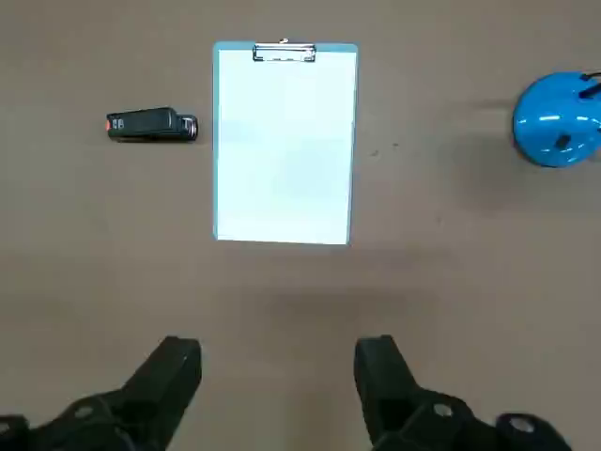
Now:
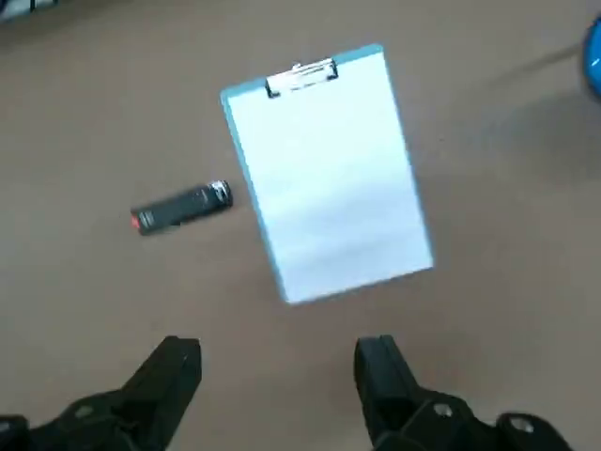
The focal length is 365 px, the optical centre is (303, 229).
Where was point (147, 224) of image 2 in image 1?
[117, 127]
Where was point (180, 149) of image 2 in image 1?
[167, 80]
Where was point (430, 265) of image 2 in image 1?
[347, 242]
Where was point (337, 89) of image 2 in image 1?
[311, 72]
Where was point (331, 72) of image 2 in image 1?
[309, 56]
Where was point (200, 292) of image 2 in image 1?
[146, 207]
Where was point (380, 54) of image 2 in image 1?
[354, 53]
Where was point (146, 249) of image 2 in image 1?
[112, 155]
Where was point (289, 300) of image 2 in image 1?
[218, 235]
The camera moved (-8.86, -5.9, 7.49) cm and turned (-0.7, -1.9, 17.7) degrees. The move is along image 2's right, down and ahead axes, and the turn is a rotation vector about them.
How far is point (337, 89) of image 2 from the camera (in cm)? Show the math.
In image 1: (311, 72)
Lens distortion: small
Without the rotation = (311, 72) rotated by (0.7, 1.9, -17.7) degrees = (274, 70)
Parallax in x = 274 - 337 = -63 px
Pixels from centre = 274 - 303 = -29 px
Depth = (focal length · move right - pixels from centre · move ahead) / parallax = (365 · (-8.86) - (-29) · 7.49) / (-63) = (-3233.9 - (-217.21)) / (-63) = -3016.69 / (-63) = 47.9 cm
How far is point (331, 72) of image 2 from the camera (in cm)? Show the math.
In image 1: (309, 56)
Lens distortion: small
Without the rotation = (309, 56) rotated by (0.7, 1.9, -17.7) degrees = (267, 55)
Parallax in x = 267 - 331 = -64 px
Pixels from centre = 267 - 303 = -36 px
Depth = (focal length · move right - pixels from centre · move ahead) / parallax = (365 · (-8.86) - (-36) · 7.49) / (-64) = (-3233.9 - (-269.64)) / (-64) = -2964.26 / (-64) = 46.3 cm
